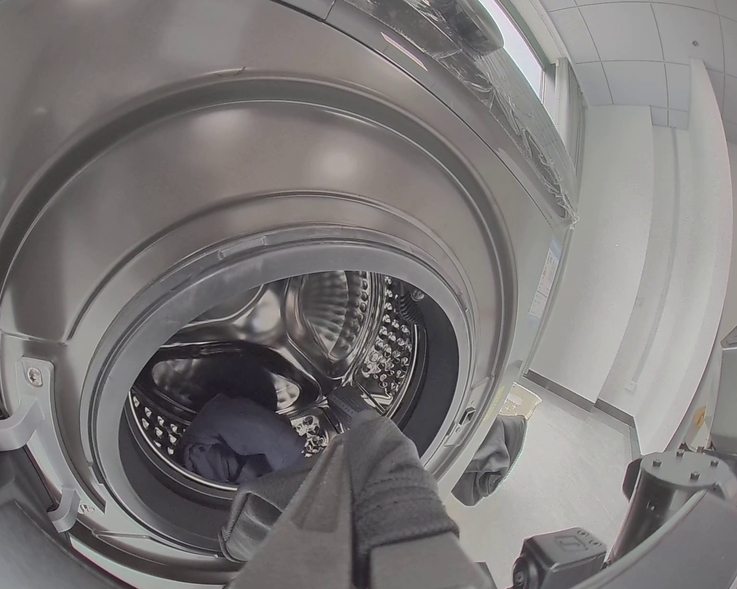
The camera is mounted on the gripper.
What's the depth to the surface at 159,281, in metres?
0.083 m
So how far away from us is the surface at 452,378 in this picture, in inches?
9.5 in
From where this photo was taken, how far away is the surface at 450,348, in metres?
0.228 m
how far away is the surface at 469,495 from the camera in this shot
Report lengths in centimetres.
42.7 cm
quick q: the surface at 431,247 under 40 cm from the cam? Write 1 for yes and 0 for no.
1
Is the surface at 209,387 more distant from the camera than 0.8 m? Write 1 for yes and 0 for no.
0
